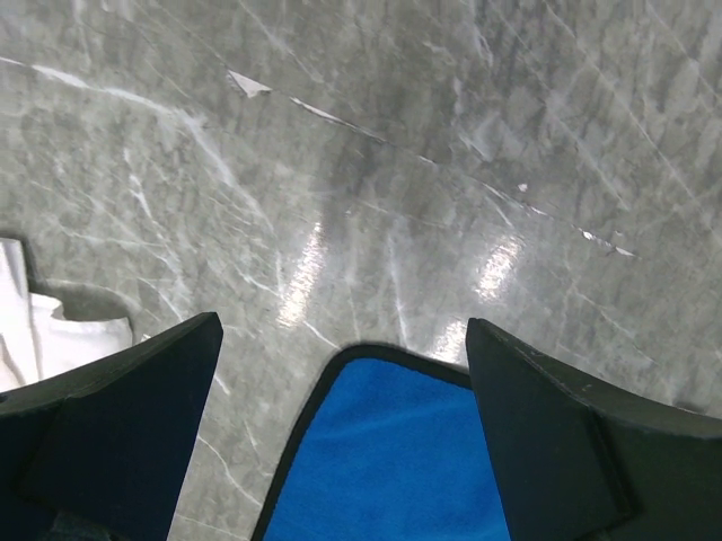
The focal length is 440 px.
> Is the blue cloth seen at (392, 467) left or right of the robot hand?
right
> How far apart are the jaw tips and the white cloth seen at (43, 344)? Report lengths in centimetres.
24.6
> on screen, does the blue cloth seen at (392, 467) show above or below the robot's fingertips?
below
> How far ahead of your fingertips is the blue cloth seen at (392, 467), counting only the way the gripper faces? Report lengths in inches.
0.3
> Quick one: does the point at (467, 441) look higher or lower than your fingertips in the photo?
lower
